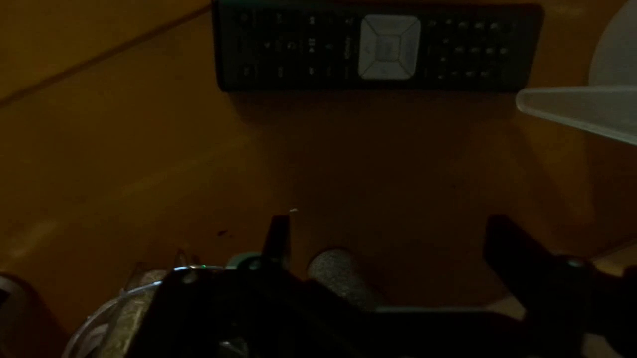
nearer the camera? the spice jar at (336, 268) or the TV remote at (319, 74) The TV remote.
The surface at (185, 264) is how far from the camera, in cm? 27.0 cm.
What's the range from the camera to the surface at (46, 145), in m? 0.227 m.
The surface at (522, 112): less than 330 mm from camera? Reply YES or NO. YES.
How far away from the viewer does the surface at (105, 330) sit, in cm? 22.2 cm.
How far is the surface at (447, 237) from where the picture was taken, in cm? 29.3 cm.
